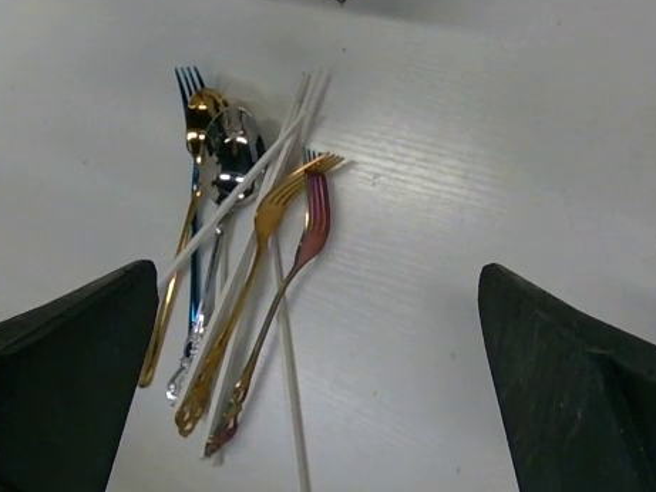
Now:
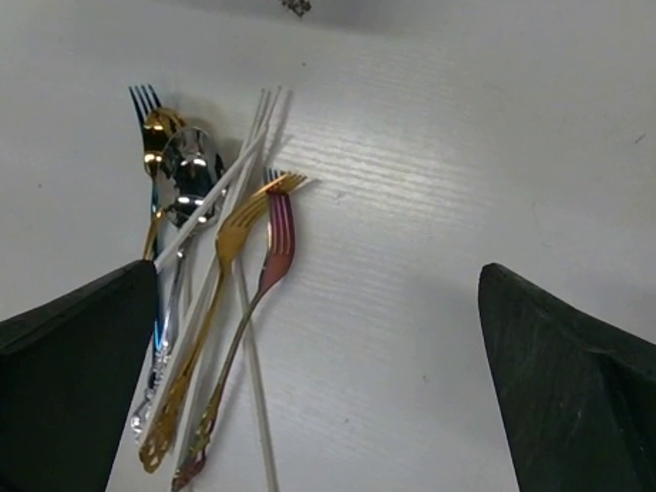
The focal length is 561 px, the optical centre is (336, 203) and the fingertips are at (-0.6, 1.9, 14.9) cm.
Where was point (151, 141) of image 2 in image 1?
[194, 120]
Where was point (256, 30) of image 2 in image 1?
[299, 16]
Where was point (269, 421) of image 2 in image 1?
[300, 392]
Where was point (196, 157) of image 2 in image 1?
[239, 135]
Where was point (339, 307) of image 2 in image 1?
[371, 285]
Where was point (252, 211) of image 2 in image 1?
[290, 189]
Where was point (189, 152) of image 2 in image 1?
[233, 130]
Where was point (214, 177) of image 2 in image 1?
[254, 155]
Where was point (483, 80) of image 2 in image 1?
[519, 69]
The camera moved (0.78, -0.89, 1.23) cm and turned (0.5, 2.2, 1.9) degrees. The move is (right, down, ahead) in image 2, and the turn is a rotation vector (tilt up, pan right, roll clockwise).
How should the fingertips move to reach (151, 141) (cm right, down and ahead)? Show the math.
In image 1: (194, 120)
Lens distortion: small, but the parallax is too slight for a reliable depth
Estimated depth ≈ 33.0 cm
Right of the camera = (x − centre x) × depth ÷ focal length = (151 − 336) × 33.0 ÷ 561 = -10.9 cm
Down from the camera = (y − centre y) × depth ÷ focal length = (141 − 203) × 33.0 ÷ 561 = -3.6 cm
From the fingertips = (right, down, depth) − fingertips = (-10.9, -3.6, 33.0) − (-0.6, 1.9, 14.9) = (-10.3, -5.5, 18.1) cm
Between the fingers? no
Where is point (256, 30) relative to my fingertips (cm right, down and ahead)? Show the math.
In image 1: (299, 16)
Lens distortion: small
Without the rotation = (299, 16) rotated by (-0.5, -2.2, -1.9) degrees = (271, 22)
Parallax in x = 271 − 256 = 15 px
Pixels from centre = 271 − 336 = -65 px
Depth = (focal length × move right − pixels from centre × move ahead) ÷ parallax = (561 × 0.78 − (-65) × 1.23) ÷ 15 = (437.58 − (-79.95)) ÷ 15 = 517.53 ÷ 15 = 34.5 cm
Right of the camera = (x − centre x) × depth ÷ focal length = (256 − 336) × 34.5 ÷ 561 = -4.9 cm
Down from the camera = (y − centre y) × depth ÷ focal length = (30 − 203) × 34.5 ÷ 561 = -10.6 cm
From the fingertips = (right, down, depth) − fingertips = (-4.9, -10.6, 34.5) − (-0.6, 1.9, 14.9) = (-4.3, -12.5, 19.6) cm
Between the fingers? no
